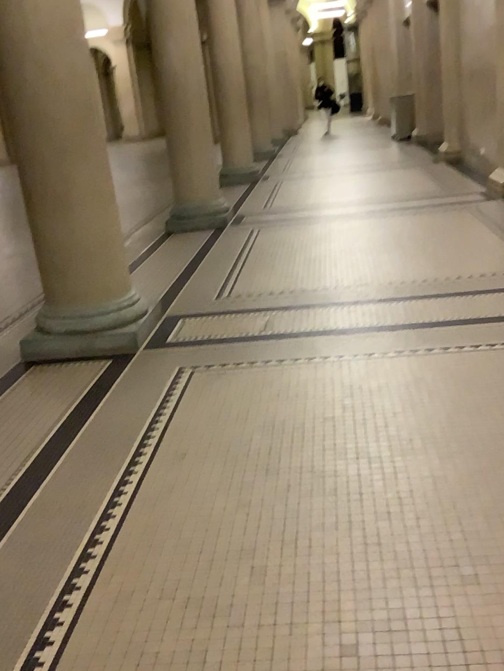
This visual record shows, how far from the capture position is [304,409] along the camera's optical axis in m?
3.40

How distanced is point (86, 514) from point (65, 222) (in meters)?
2.22

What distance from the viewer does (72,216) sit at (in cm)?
442

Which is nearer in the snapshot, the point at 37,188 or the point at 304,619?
the point at 304,619

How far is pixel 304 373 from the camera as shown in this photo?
382 centimetres

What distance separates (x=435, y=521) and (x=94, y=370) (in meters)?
2.37

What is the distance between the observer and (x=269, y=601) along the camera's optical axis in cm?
215

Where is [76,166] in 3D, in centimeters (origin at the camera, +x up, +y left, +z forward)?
(98, 101, 435)

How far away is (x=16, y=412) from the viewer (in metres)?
3.76

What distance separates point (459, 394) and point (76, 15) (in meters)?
2.93

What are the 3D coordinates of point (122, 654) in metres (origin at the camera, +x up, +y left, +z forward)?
(-0.85, 0.34, 2.01)

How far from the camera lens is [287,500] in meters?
2.67

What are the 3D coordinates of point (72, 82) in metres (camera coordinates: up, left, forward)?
(1.43, 1.01, 4.23)

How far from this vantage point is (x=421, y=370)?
3.69 metres

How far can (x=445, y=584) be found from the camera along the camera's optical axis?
211cm

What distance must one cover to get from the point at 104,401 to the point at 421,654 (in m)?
2.25

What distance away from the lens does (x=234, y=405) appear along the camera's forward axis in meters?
3.52

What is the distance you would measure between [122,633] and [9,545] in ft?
2.27

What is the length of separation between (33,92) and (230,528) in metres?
2.87
